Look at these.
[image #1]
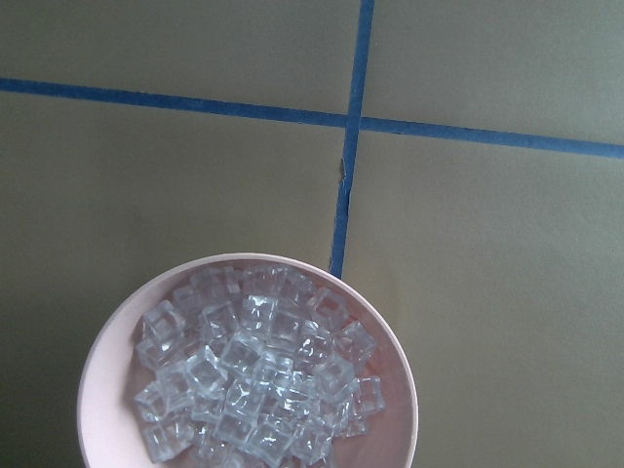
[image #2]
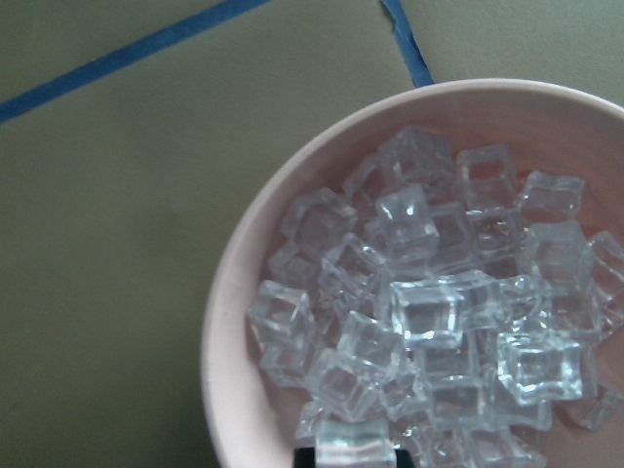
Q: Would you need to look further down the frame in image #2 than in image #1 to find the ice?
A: no
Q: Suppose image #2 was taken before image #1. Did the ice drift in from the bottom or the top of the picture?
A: the top
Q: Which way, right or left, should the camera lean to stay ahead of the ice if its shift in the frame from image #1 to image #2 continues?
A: right
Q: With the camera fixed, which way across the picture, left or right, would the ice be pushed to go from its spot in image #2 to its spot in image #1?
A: left
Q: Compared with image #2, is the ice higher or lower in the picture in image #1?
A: lower
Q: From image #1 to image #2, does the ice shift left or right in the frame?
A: right
